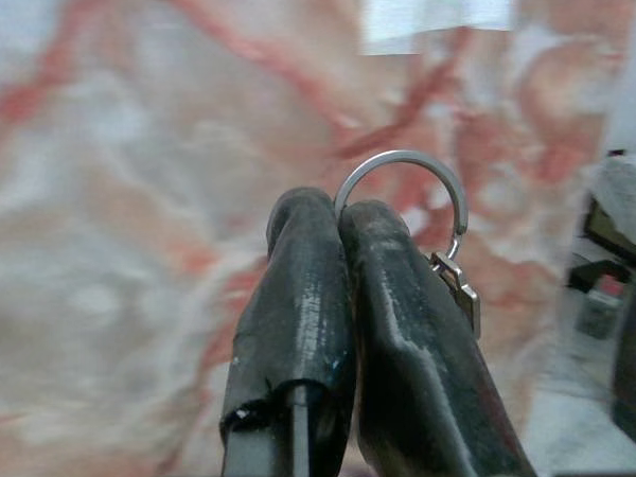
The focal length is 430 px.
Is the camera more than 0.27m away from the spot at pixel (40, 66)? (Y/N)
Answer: N
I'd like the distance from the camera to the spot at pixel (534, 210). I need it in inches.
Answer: approximately 13.1in
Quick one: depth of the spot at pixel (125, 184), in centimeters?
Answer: approximately 22.3cm
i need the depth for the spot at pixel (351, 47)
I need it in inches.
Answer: approximately 9.1in
